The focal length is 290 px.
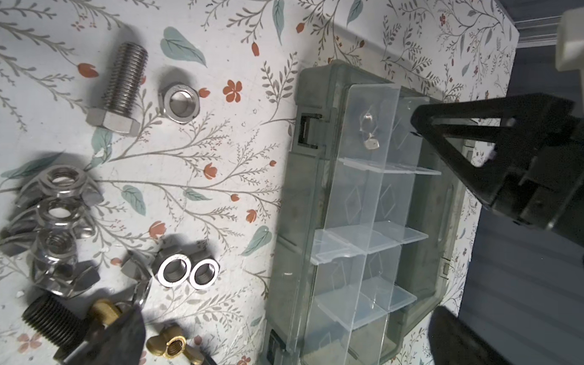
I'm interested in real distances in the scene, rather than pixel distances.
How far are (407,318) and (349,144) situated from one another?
23.8 centimetres

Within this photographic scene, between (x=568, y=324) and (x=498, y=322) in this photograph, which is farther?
(x=498, y=322)

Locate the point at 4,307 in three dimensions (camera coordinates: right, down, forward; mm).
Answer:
(-160, 65, 161)

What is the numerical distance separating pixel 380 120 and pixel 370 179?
0.051 m

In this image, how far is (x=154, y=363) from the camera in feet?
0.746

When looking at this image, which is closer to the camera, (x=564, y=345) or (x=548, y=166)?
(x=548, y=166)

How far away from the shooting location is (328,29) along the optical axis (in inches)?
10.30

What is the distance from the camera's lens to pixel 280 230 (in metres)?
0.269

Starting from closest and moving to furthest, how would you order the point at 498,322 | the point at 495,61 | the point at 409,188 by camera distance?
the point at 409,188
the point at 495,61
the point at 498,322

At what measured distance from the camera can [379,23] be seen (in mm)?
303

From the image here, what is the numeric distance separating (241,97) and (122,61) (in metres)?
0.086

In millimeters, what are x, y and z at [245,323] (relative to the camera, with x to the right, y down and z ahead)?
(-44, 122, 277)

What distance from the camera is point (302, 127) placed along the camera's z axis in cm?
24.2

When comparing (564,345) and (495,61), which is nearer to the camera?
(495,61)

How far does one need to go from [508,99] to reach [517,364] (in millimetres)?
652

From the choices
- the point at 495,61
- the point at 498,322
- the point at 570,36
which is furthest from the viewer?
the point at 498,322

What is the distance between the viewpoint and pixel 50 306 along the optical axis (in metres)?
0.164

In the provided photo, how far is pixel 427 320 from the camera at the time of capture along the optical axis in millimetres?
552

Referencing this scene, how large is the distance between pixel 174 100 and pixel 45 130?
70mm

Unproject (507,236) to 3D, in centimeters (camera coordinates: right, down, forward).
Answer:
(45.1, 10.3, 62.1)

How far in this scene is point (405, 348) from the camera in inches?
20.40

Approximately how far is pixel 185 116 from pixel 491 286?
0.721 m

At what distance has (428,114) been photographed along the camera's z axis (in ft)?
0.724
